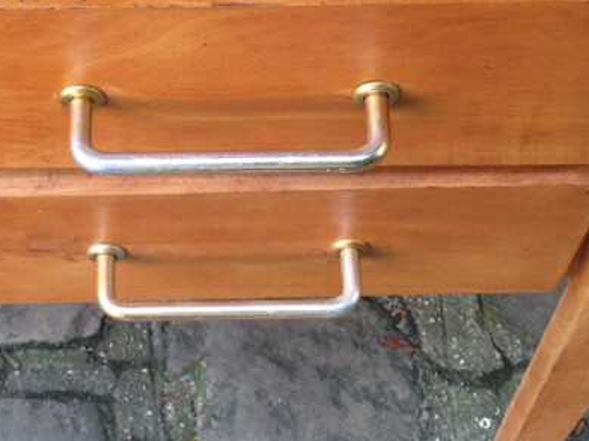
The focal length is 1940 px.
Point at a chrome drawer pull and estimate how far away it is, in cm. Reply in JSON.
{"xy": [229, 161], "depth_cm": 80.0}
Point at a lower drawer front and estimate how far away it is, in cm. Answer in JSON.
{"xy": [219, 235], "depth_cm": 92.3}
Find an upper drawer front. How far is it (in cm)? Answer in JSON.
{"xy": [228, 66], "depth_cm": 79.4}
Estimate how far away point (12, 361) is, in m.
1.17
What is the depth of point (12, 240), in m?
0.92
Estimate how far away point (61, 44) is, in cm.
77.9
